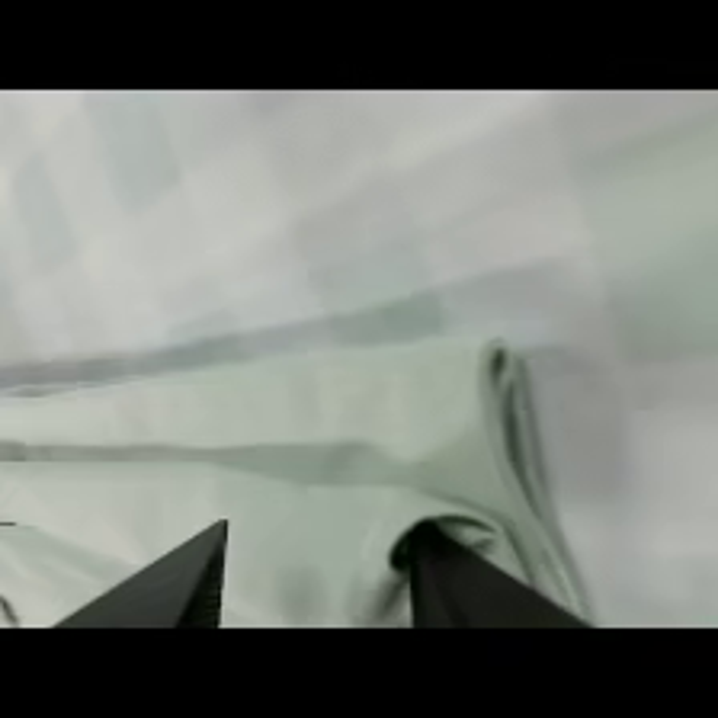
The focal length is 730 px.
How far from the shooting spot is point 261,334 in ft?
0.765

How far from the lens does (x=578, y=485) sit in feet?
0.552

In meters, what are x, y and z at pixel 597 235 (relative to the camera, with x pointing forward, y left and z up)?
(0.146, -0.057, 0.032)

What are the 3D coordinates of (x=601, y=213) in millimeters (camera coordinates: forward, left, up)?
(144, -57, 36)

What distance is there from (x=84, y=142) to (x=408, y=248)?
0.151 meters

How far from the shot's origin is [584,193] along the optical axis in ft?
0.475

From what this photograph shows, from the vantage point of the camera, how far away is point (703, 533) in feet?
0.495

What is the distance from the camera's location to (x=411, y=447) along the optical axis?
191 mm

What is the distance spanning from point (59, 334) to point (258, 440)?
0.153 meters

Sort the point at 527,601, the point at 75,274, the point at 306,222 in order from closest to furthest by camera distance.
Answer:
the point at 527,601 → the point at 306,222 → the point at 75,274

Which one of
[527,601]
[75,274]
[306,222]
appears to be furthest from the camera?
[75,274]

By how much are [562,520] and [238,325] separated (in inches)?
4.65

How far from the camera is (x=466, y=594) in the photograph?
0.488ft

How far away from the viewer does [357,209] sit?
0.615 ft

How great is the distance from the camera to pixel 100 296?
299 millimetres

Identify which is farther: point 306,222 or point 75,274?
point 75,274

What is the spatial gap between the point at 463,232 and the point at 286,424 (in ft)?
0.271

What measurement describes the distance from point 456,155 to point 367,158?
26 mm

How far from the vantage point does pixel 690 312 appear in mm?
138

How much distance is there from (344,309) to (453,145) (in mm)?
56

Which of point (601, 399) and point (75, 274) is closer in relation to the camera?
point (601, 399)

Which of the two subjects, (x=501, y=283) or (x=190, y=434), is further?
(x=190, y=434)

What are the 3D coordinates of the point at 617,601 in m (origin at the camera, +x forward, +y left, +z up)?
(0.171, -0.071, -0.047)
